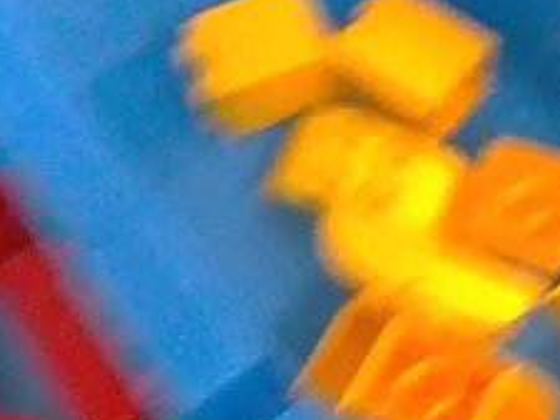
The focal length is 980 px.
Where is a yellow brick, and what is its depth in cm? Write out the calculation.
Location: (255, 53)
Endpoints: (193, 85), (330, 33)
Size in pixels = √((330 − 193)² + (85 − 33)²) = 147 px
Actual size ≈ 4.7 cm
Distance = focal length × actual size ÷ size in pixels = 980 × 4.7 ÷ 147 = 31.3 cm
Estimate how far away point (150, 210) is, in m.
0.209
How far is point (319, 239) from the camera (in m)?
0.317
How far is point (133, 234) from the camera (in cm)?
20.7
